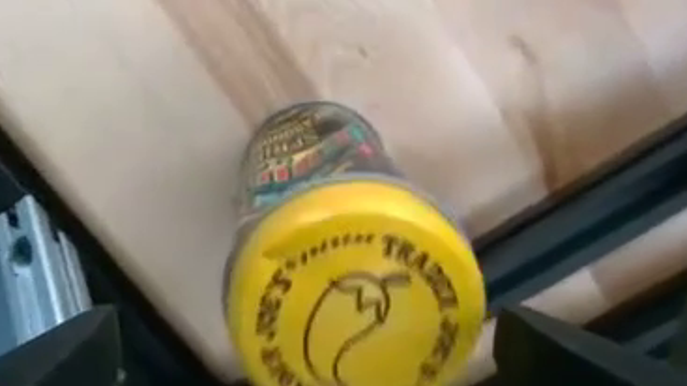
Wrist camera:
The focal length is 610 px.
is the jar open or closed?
It's closed, with its lid on.
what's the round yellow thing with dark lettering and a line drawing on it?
a jar lid
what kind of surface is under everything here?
It's a light wooden surface with visible grain.
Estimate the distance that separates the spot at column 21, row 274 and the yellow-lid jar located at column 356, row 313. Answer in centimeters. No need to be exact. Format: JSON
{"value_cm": 14}
